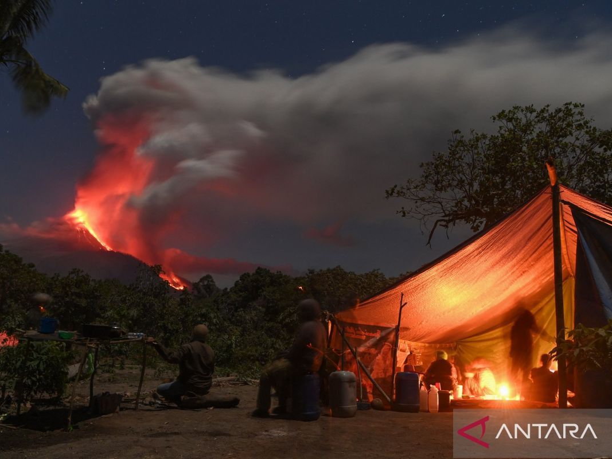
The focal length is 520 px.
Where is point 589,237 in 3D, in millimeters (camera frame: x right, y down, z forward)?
(4524, 133, 8266)

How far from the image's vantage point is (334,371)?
29.7ft

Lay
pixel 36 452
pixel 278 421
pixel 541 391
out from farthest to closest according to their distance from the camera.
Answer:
pixel 541 391 → pixel 278 421 → pixel 36 452

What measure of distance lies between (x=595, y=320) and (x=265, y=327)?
1625 centimetres

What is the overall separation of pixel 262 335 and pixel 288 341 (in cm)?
206

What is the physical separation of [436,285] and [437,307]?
0.86 metres

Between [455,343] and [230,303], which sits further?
[230,303]

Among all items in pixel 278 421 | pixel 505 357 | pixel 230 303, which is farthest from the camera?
pixel 230 303

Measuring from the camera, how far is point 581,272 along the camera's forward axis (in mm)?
8321

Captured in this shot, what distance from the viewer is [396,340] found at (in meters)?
9.88

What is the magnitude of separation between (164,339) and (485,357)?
10653 mm

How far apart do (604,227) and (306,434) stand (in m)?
5.56

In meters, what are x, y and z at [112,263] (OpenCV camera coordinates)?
(-14.33, 2.49, 38.52)

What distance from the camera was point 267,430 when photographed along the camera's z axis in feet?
22.5

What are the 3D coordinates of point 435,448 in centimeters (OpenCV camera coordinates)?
(150, 253, 599)

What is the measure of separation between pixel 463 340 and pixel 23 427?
10035 mm

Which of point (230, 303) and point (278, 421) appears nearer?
point (278, 421)

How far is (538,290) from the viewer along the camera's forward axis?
38.6ft

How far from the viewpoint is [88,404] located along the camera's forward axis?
8.21 m

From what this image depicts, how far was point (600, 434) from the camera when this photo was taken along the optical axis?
602 cm

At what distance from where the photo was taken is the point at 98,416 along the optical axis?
7391 millimetres

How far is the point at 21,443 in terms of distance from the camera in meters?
5.74

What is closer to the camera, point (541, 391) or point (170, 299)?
point (541, 391)
